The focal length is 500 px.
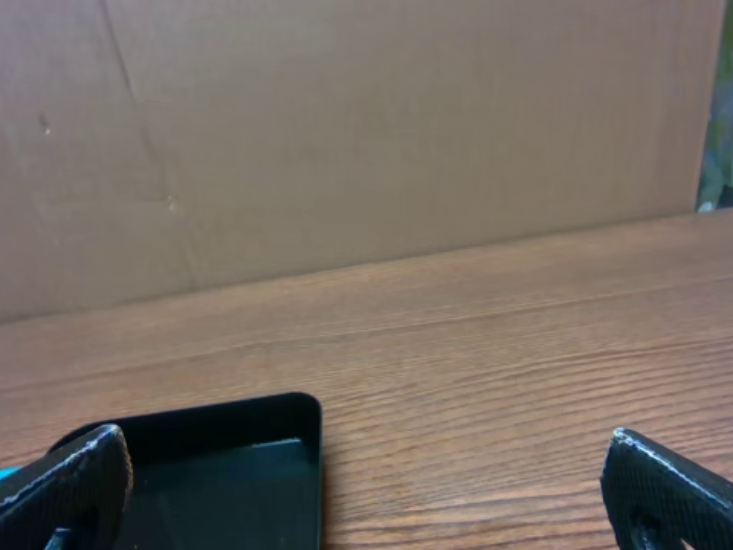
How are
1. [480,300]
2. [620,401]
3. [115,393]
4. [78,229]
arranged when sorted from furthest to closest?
1. [78,229]
2. [480,300]
3. [115,393]
4. [620,401]

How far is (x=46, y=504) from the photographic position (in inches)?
2.80

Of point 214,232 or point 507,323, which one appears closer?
point 507,323

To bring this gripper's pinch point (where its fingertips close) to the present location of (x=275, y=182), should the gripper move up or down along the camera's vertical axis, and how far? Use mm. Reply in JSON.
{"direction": "up", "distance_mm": 143}

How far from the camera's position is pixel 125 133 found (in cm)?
53.9

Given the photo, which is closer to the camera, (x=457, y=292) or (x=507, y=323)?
(x=507, y=323)

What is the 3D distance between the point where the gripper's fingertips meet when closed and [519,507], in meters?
0.238

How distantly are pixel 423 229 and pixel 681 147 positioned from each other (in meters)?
0.335

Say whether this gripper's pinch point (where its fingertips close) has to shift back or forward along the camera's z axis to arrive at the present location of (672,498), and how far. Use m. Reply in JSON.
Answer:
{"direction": "back", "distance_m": 0.021}

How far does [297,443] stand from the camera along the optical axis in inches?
14.10

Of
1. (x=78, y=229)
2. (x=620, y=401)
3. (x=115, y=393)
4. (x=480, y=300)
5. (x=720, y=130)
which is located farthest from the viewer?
(x=720, y=130)

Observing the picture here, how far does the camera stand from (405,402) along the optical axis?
0.388 m

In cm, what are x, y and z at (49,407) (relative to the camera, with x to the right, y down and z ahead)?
(-28.9, 12.0, 44.7)

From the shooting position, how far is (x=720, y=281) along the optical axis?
1.585 ft

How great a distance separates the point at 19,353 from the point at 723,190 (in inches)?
37.46

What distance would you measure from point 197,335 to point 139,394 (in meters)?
0.097

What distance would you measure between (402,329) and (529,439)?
0.582 feet

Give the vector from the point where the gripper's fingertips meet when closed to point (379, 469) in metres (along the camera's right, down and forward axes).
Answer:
(0.009, 0.095, 0.235)

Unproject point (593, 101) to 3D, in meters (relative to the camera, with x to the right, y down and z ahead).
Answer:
(0.264, -0.202, 0.574)

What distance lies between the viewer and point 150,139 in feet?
1.789

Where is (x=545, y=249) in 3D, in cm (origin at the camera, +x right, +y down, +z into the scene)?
(21.8, -3.1, 60.4)

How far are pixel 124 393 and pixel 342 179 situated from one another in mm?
324

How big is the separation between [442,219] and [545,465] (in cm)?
36.4

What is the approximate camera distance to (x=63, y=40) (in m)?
0.493

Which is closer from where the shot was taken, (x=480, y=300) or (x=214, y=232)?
(x=480, y=300)

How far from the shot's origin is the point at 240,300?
1.947ft

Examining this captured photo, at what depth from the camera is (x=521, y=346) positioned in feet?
1.417
